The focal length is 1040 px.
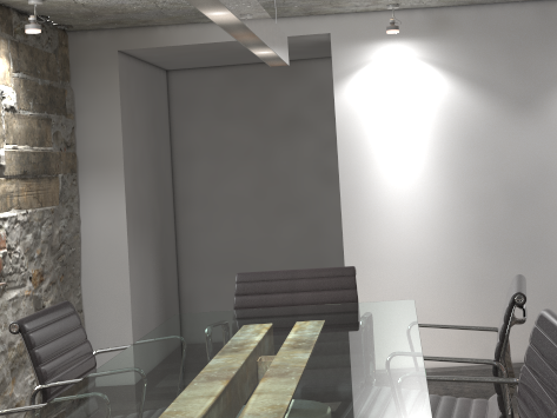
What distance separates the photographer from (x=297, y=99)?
764 centimetres

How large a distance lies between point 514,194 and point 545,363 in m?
3.86

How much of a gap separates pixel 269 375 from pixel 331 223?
4.94 metres

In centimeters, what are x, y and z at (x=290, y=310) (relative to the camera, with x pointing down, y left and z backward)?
(37, -5, -393)

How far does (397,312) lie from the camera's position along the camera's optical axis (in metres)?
3.66

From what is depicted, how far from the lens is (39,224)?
572cm

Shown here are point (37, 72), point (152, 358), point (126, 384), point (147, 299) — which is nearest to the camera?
point (126, 384)

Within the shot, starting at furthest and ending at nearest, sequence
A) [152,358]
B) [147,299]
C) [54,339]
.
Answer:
[147,299] → [54,339] → [152,358]

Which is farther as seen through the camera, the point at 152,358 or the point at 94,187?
the point at 94,187

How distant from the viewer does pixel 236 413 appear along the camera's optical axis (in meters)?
2.33

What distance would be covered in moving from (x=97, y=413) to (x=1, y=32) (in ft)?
10.8

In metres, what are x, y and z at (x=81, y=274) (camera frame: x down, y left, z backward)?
(0.39, 1.17, -6.46)

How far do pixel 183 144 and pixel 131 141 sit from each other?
1.15 meters

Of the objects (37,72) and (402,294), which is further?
(402,294)

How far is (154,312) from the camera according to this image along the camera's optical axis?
23.1 ft

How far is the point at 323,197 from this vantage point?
764 centimetres

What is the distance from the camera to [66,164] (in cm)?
619

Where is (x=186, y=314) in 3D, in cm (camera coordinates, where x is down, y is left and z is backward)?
(39, 34, -402)

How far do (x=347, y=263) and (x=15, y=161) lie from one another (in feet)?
6.65

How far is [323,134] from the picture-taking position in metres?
7.63

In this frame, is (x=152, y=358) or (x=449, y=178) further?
(x=449, y=178)

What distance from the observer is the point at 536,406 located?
238 centimetres

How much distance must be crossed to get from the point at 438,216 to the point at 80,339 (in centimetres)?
310
